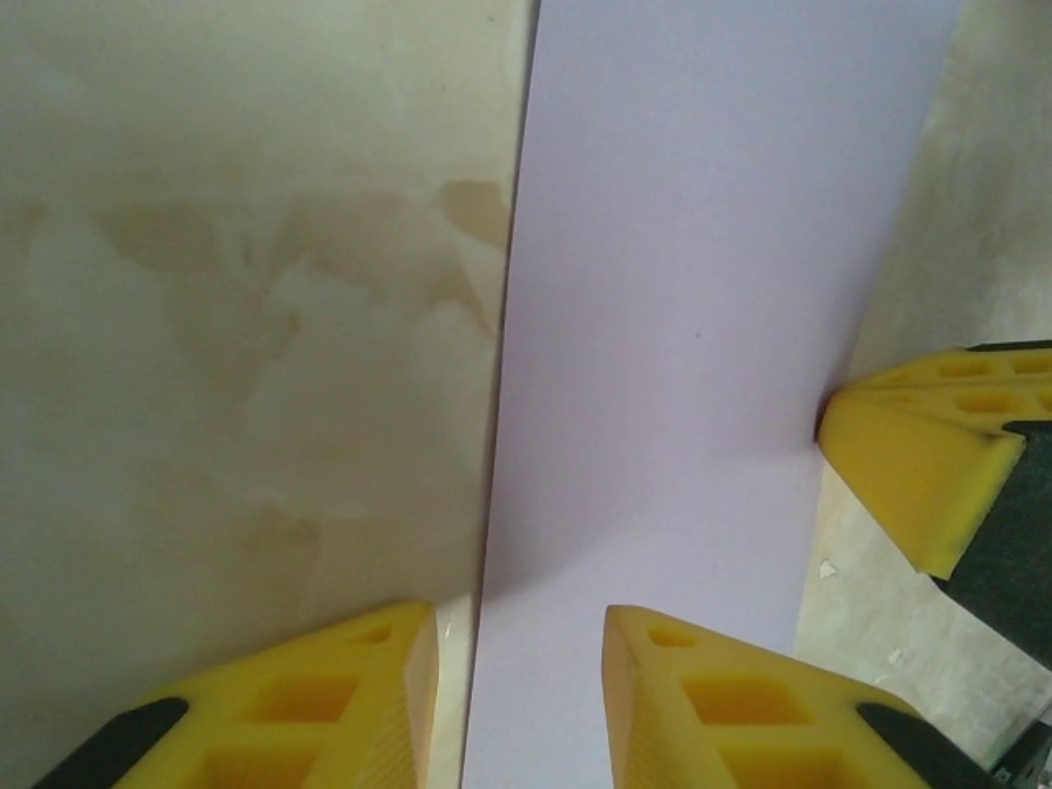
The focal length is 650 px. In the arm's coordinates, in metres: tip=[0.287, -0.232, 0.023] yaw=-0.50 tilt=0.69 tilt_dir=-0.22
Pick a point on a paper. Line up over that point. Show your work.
Paper: pixel (717, 148)
Spot straight below the gripper: (484, 607)
Gap right in the picture ≈ 0.045 m
Gap up in the picture ≈ 0.069 m
Picture right, in the arm's axes = (cos(yaw), sin(yaw)) = (cos(-0.50), sin(-0.50)) = (0.878, -0.479)
Picture up, in the arm's axes = (-sin(yaw), cos(yaw)) = (0.479, 0.878)
Move = gap right × picture right + gap up × picture up = 0.045 × (0.878, -0.479) + 0.069 × (0.479, 0.878) = (0.073, 0.039) m
Target = tip + move = (0.287, -0.232) + (0.073, 0.039) = (0.360, -0.193) m
Distance to move = √(0.073² + 0.039²) = 0.083 m
Lined up before moving (within 0.02 m)? 0.083 ≥ 0.02, so no
